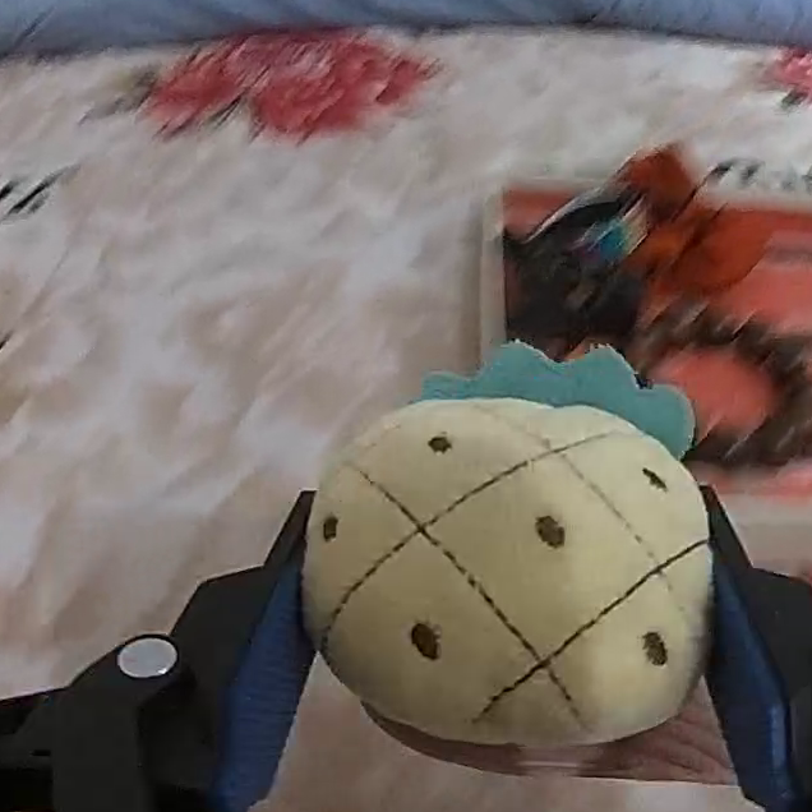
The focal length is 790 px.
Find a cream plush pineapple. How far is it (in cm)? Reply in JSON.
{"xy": [506, 552], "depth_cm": 9.1}
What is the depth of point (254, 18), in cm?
72.4
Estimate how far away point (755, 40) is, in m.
0.793
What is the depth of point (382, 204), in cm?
44.9
